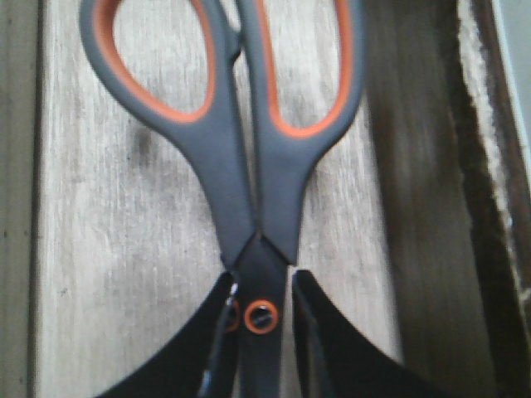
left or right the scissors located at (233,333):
left
